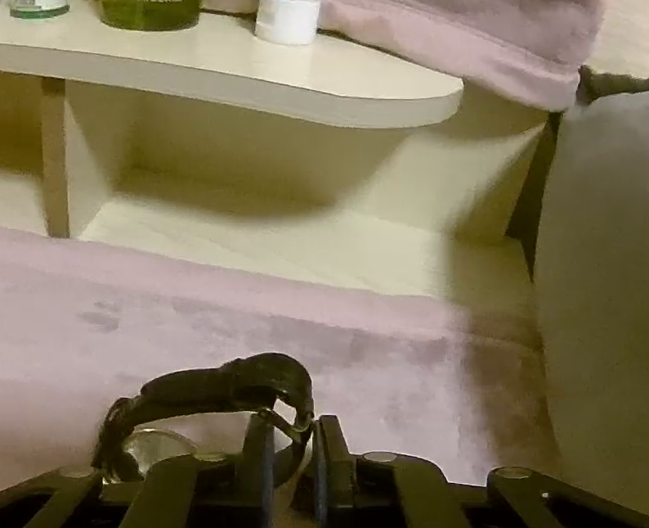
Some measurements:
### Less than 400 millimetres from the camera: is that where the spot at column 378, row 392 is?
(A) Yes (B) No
A

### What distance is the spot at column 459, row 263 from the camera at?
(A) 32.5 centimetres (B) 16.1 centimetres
A

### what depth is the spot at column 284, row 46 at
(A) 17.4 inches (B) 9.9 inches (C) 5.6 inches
B

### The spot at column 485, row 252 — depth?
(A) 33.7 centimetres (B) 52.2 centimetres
A

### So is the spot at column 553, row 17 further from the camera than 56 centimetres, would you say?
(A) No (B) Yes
A

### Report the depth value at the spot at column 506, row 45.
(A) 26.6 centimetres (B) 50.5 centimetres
A

